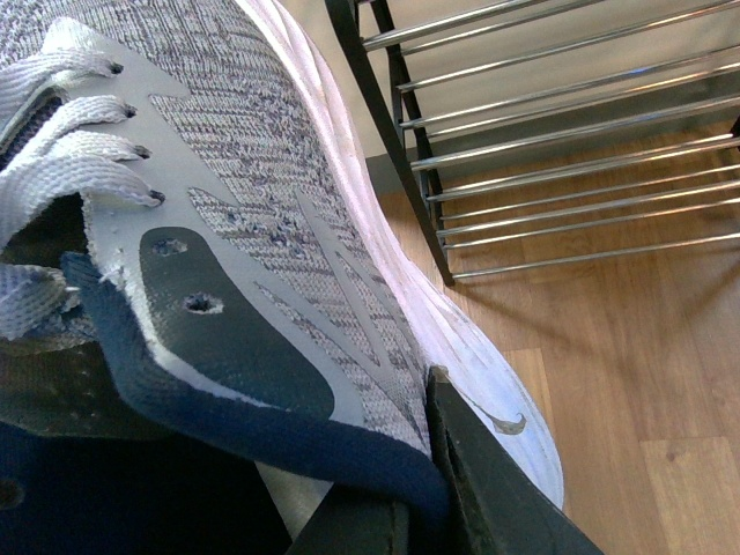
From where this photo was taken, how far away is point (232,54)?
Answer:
11.4 centimeters
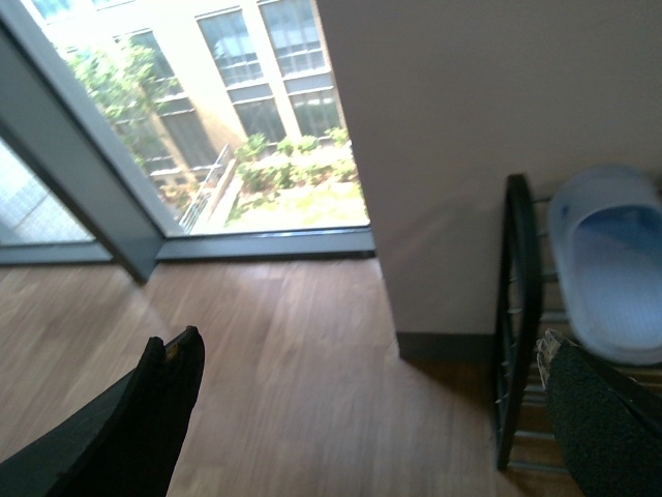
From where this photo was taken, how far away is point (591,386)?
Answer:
7.9 centimeters
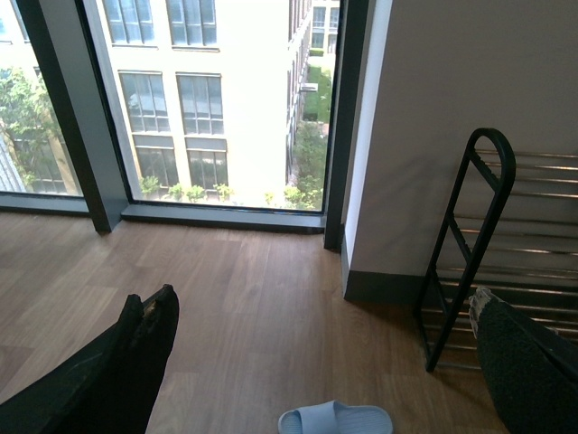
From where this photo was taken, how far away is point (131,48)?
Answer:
104.2 centimeters
